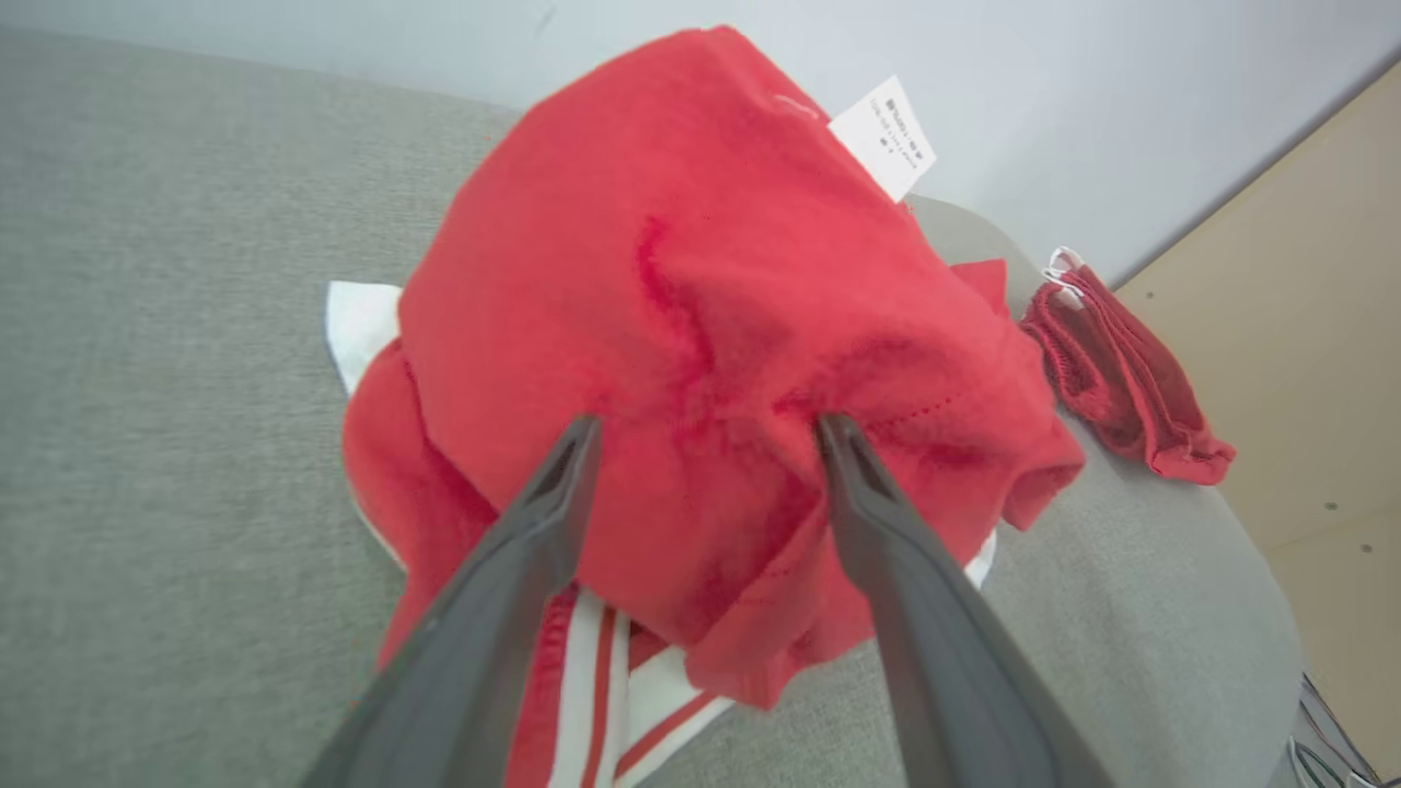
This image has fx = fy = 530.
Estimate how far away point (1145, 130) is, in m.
0.700
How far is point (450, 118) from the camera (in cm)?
27.2
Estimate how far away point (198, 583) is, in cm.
11.9
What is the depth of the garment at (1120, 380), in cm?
34.5
